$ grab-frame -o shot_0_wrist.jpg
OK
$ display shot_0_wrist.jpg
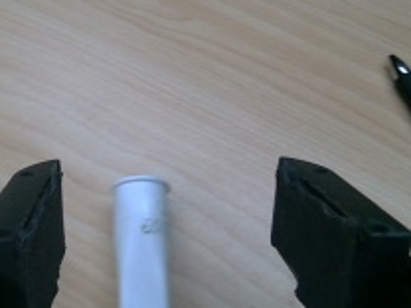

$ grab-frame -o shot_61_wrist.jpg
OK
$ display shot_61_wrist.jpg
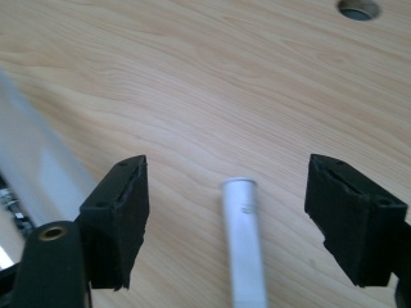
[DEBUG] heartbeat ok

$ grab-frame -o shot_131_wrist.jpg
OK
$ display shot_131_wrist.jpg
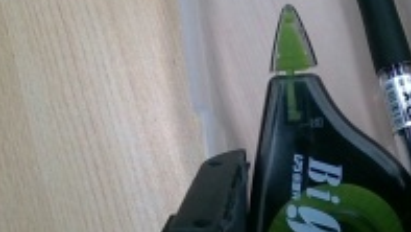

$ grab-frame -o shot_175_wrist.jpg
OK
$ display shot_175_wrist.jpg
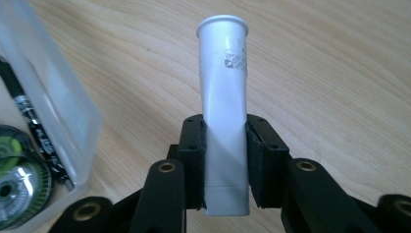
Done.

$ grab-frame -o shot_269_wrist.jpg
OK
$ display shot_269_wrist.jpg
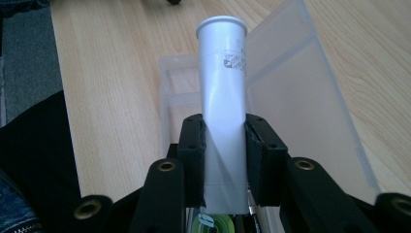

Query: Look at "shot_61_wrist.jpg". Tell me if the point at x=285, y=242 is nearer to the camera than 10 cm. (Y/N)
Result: N
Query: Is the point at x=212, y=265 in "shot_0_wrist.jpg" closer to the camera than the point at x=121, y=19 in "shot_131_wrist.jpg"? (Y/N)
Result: N
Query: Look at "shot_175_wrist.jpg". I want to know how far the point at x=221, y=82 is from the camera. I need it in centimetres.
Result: 9.5
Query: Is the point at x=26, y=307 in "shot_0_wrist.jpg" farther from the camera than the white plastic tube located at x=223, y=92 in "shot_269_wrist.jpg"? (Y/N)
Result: N
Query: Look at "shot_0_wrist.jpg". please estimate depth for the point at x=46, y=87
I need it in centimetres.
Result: 23.0
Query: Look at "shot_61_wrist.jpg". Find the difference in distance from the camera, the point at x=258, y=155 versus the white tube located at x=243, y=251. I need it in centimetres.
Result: 5.7
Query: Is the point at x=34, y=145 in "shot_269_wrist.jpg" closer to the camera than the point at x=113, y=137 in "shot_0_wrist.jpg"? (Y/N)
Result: N
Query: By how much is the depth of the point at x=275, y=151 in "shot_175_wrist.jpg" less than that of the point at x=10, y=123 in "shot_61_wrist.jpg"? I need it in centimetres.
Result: 17.9
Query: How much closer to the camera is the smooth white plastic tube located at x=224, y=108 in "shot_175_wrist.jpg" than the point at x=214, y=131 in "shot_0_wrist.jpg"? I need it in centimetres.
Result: 13.5
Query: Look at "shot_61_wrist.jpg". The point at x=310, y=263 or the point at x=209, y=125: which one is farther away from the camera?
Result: point at x=209, y=125
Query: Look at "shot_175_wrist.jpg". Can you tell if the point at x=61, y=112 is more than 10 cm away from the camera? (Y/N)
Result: Y
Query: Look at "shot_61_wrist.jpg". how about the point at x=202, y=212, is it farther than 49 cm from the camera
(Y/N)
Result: N
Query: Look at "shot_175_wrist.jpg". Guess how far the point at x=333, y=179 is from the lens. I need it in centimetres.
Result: 6.4
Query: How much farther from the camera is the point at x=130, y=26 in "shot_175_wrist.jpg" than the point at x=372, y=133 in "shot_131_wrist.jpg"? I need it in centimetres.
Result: 8.0
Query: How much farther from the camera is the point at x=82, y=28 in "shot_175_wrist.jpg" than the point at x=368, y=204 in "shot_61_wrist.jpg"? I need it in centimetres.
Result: 14.2
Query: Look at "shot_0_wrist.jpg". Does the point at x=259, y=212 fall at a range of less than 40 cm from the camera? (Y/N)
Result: Y
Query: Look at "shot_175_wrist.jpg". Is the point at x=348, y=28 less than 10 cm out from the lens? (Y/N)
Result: N
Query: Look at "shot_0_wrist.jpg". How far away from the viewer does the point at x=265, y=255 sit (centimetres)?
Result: 19.9
